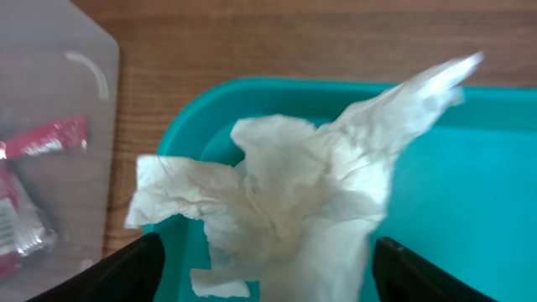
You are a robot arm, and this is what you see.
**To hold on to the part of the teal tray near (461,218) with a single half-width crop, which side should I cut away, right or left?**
left

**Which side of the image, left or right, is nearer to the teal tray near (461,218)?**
right

